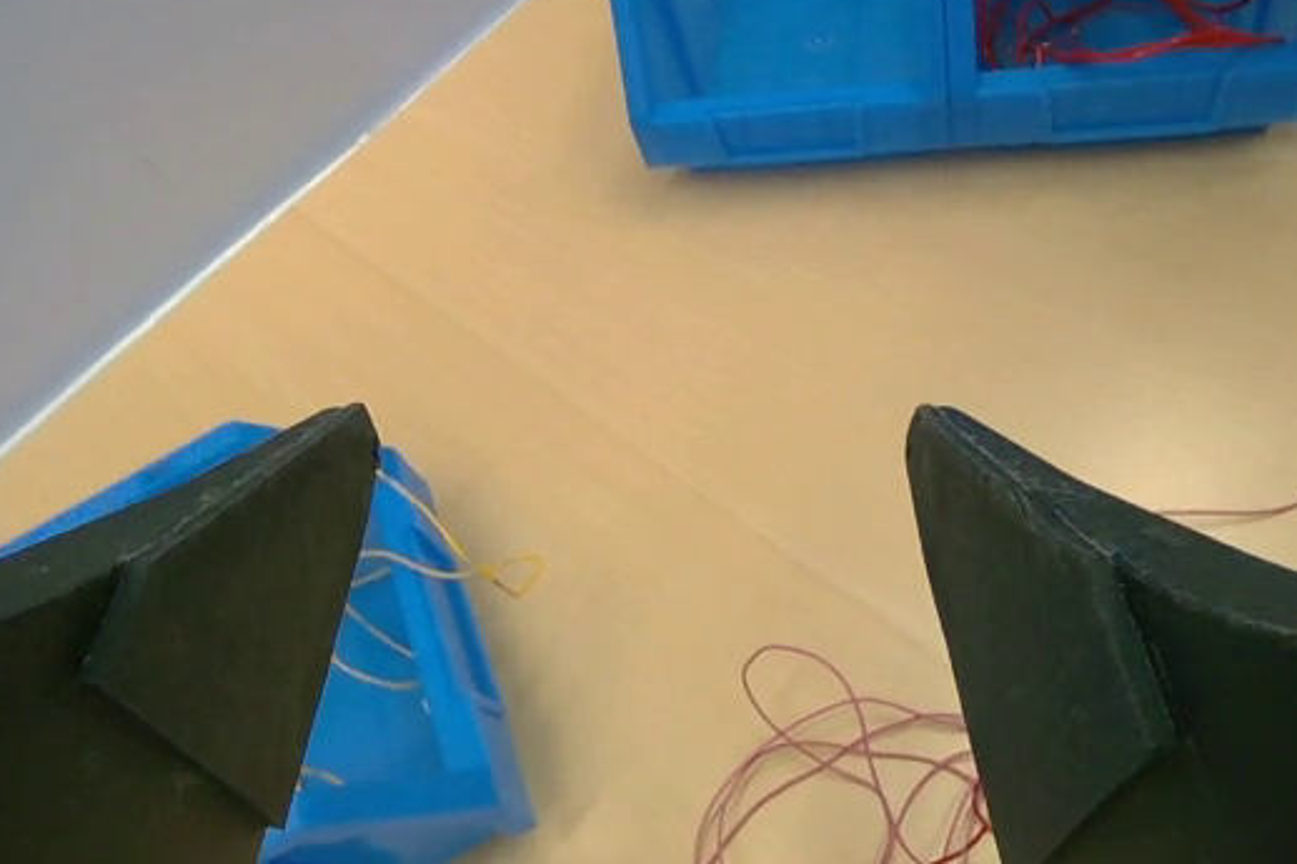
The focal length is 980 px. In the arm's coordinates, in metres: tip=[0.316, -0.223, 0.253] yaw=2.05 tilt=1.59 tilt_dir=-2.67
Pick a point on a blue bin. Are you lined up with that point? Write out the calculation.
Blue bin: pixel (461, 765)
Spot straight below the gripper: (861, 808)
Error right in the picture: about -0.119 m
Error up in the picture: about 0.008 m
Picture right, in the arm's axes = (cos(yaw), sin(yaw)) = (cos(2.05), sin(2.05)) = (-0.461, 0.887)
Picture up, in the arm's axes = (-sin(yaw), cos(yaw)) = (-0.887, -0.461)
Move = error right * picture right + error up * picture up = -0.119 * (-0.461, 0.887) + 0.008 * (-0.887, -0.461) = (0.048, -0.109) m
Goal = tip + move = (0.316, -0.223) + (0.048, -0.109) = (0.364, -0.332) m
Distance to move = sqrt(0.048^2 + (-0.109)^2) = 0.119 m
Lined up (within 0.02 m)? 0.119 >= 0.02, so no
